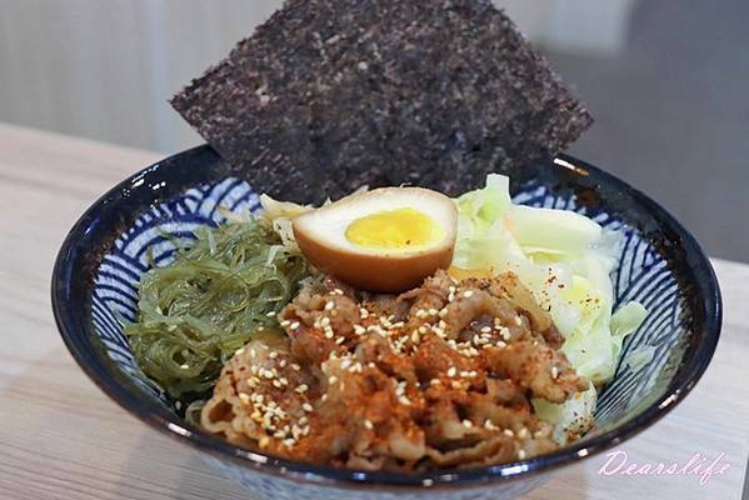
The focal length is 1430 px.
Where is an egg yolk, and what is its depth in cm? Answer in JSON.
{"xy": [394, 230], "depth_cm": 48.3}
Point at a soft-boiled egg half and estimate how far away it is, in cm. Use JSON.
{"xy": [380, 238], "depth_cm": 47.9}
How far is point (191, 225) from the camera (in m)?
0.517
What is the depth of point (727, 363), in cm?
52.7
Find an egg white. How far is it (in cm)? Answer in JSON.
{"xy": [377, 203], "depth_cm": 50.1}
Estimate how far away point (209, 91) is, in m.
0.521
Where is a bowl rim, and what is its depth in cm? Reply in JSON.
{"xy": [392, 479], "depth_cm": 37.8}
